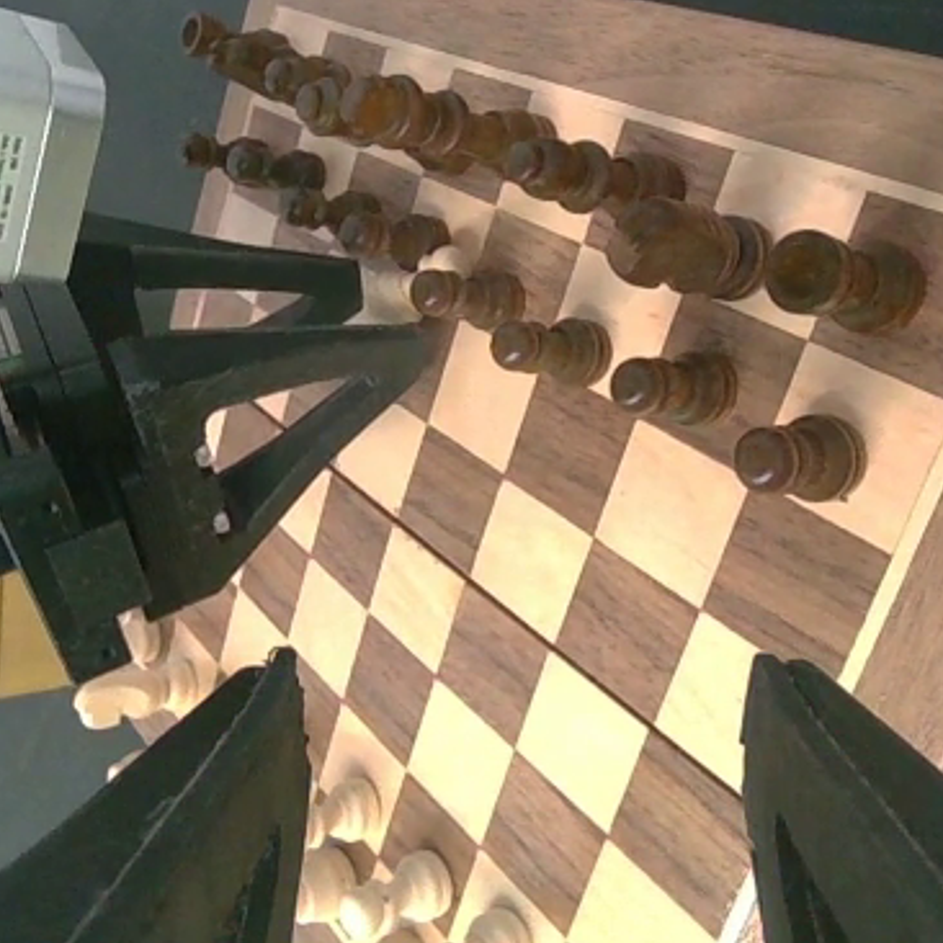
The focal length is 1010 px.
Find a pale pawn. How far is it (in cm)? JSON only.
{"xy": [416, 892], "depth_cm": 25.0}
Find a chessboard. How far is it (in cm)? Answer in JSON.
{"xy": [524, 593], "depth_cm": 24.0}
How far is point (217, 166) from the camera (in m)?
0.317
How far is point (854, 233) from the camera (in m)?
0.187
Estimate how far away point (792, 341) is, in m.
0.195
